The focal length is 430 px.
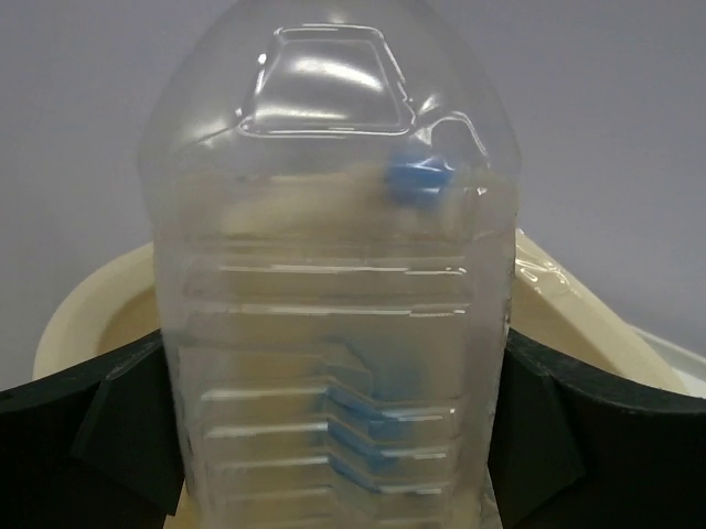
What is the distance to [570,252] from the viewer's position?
497mm

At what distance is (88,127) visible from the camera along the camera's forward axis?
292 mm

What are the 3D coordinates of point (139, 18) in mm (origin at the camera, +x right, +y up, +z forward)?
(-148, 173, 292)

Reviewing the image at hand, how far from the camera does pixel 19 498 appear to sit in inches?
2.53

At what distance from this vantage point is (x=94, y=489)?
8.0cm

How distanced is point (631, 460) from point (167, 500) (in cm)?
10.6

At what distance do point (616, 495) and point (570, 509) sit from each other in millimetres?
15

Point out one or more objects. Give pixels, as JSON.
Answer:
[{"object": "blue cap", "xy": [416, 179]}, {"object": "bottle", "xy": [331, 254]}]

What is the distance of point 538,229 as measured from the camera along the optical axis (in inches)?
19.50

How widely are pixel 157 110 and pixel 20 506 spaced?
0.336 meters

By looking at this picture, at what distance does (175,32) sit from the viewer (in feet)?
1.065

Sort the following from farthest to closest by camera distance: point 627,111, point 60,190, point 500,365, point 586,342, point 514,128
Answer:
point 514,128, point 627,111, point 60,190, point 586,342, point 500,365

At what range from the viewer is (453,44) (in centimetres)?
38.9

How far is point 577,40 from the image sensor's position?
35.7 cm

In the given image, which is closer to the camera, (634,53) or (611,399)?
(611,399)

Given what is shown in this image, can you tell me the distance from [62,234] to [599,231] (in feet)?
1.642

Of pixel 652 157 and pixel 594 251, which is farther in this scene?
pixel 594 251

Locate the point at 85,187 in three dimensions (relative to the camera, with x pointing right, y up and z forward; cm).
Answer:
(-19.7, 6.0, 31.1)
